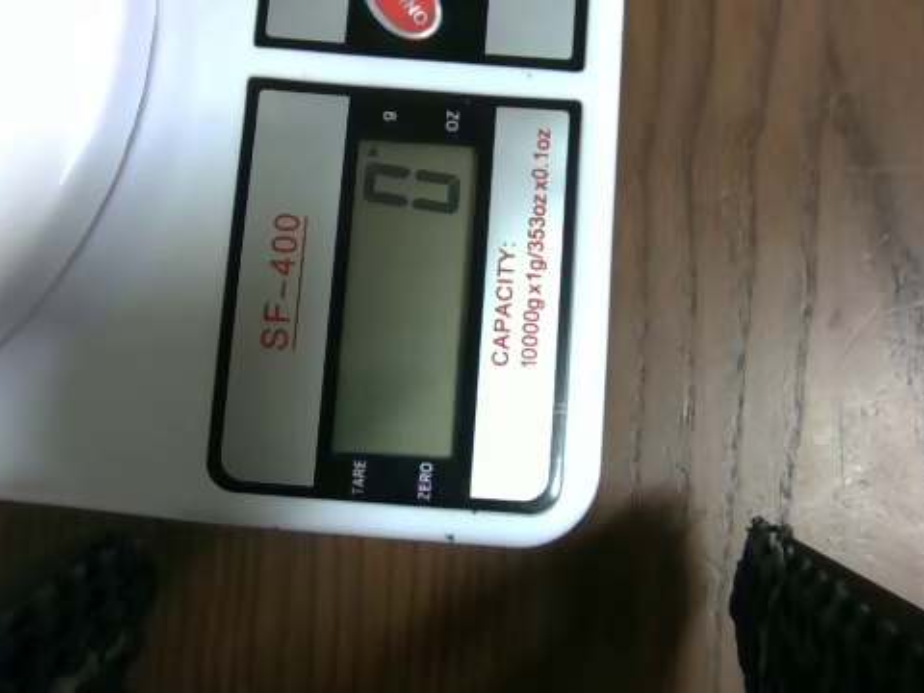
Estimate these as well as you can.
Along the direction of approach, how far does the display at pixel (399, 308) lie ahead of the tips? The display at pixel (399, 308): 2.4 centimetres.
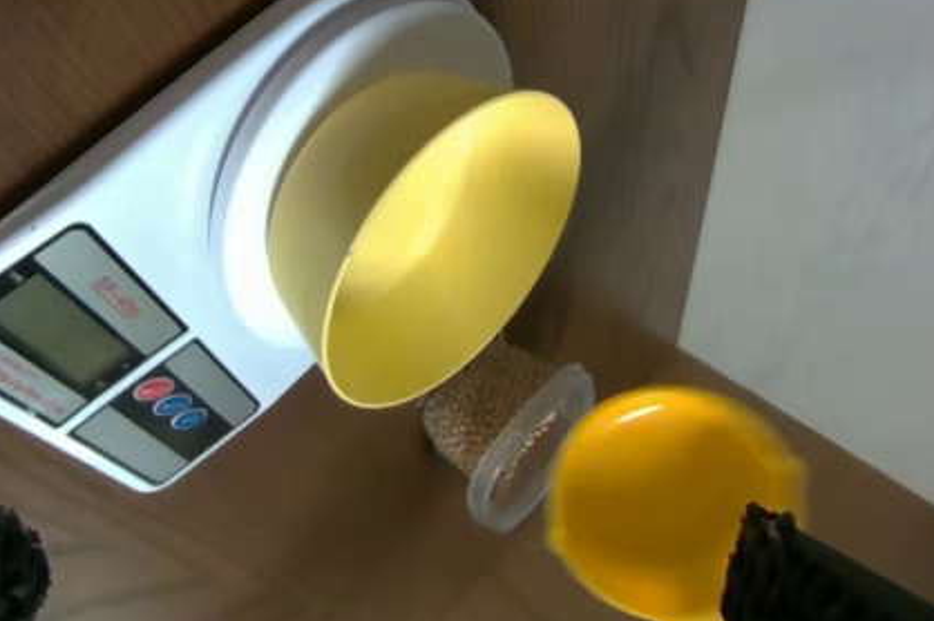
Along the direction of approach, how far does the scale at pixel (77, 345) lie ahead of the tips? The scale at pixel (77, 345): 13.0 centimetres.
